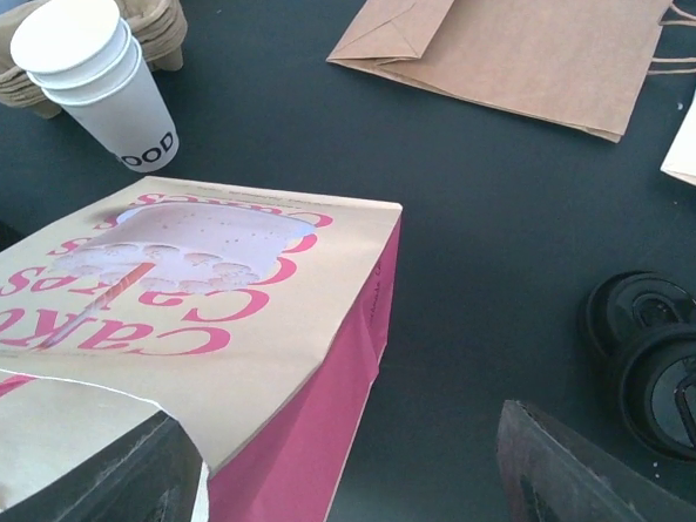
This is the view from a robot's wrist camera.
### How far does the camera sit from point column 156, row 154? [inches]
Roughly 17.7 in

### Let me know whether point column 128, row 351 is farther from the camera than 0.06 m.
Yep

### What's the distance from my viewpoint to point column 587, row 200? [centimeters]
Roughly 40.5 cm

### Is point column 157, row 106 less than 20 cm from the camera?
Nope

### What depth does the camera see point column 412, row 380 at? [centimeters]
Roughly 35.2 cm

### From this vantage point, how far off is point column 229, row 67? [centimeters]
Roughly 52.0 cm

